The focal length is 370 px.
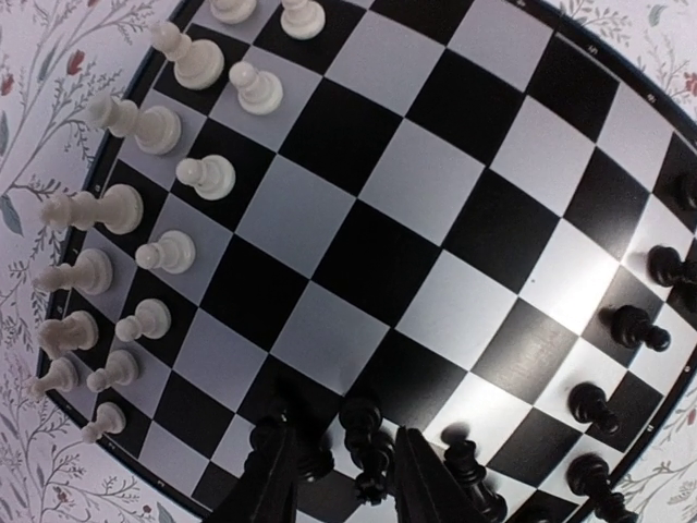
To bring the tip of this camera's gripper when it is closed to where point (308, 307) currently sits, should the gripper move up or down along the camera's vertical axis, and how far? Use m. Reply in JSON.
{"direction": "up", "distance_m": 0.034}

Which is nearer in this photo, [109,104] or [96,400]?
[109,104]

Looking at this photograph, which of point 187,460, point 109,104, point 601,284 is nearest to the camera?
point 109,104

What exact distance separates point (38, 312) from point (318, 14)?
0.212m

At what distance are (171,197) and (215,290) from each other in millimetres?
39

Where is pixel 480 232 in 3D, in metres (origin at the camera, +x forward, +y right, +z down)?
(0.118, 0.045, -0.008)

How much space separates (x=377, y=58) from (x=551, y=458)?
0.554 ft

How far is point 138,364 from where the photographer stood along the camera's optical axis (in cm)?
13.7

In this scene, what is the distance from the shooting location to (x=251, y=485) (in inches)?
2.58

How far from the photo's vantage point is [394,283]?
12.2 centimetres

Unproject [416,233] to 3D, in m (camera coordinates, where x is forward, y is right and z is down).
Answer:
(0.120, 0.023, -0.007)

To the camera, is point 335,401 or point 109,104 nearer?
point 109,104

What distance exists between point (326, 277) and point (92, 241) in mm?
104

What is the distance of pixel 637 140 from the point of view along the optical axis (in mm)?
108

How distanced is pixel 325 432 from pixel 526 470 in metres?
0.085

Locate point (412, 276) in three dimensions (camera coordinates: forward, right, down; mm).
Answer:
(121, 22, 7)

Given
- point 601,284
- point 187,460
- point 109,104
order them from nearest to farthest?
1. point 109,104
2. point 601,284
3. point 187,460

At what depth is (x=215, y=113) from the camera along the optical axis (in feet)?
0.405

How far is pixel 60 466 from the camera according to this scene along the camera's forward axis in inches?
6.93

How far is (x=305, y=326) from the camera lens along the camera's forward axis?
12.7 cm

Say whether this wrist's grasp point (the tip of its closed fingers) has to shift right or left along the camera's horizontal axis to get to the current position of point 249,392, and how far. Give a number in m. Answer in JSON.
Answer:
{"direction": "left", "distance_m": 0.037}

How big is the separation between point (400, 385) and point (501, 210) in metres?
0.070

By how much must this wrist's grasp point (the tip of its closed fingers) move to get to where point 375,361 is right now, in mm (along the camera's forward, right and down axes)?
(32, 10, -15)

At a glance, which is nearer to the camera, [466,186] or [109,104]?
[109,104]

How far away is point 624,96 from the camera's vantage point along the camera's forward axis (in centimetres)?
10.7

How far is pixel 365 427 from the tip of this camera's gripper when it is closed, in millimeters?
24

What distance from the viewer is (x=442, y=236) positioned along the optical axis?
0.392 ft
